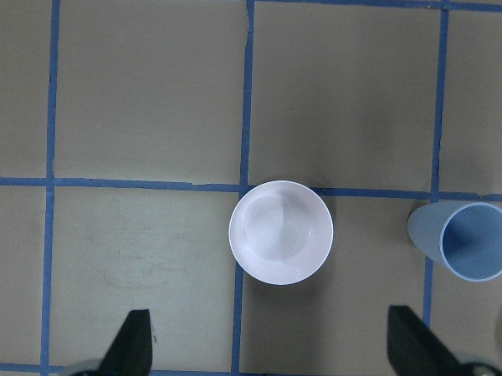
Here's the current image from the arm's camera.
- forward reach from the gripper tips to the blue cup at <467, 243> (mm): 283
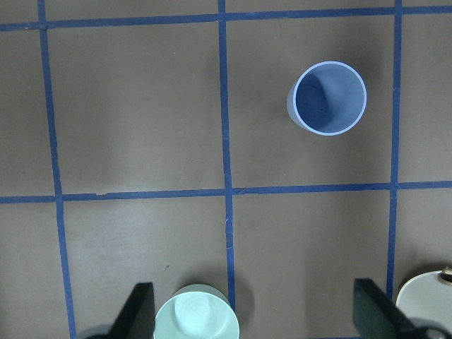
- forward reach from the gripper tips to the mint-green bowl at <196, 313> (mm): 313
